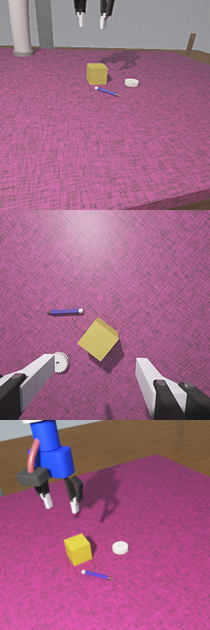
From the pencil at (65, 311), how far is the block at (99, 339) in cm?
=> 10
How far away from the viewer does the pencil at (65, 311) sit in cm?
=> 26
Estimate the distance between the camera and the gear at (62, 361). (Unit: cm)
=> 26
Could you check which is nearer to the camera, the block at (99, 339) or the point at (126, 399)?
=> block at (99, 339)
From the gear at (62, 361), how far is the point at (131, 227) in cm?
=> 33
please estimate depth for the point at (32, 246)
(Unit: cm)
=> 26
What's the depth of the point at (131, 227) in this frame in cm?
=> 24
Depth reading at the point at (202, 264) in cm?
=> 24
